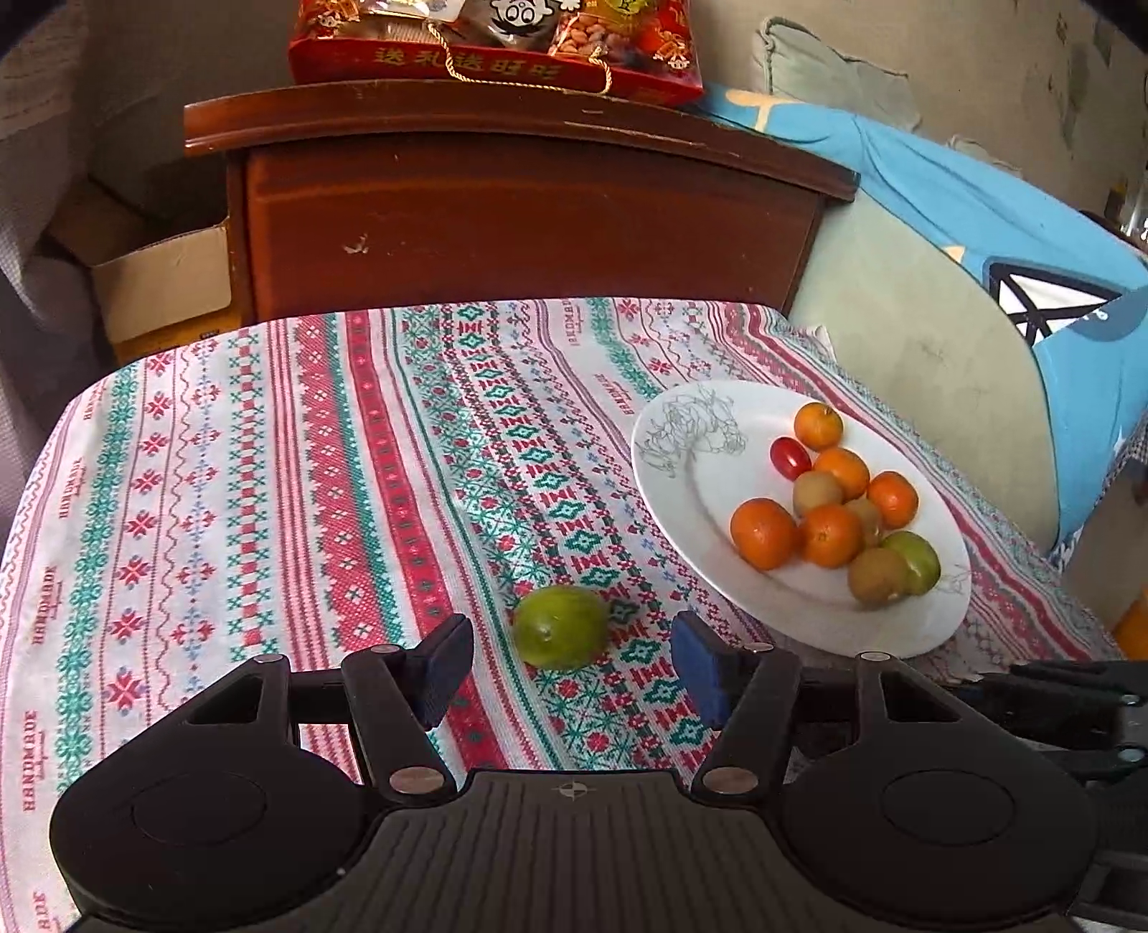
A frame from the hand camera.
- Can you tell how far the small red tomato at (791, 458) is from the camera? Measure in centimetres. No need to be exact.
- 27 centimetres
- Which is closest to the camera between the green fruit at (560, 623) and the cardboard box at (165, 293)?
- The green fruit
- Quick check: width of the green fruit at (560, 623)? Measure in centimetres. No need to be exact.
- 3 centimetres
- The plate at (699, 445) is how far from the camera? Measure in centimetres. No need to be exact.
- 29 centimetres
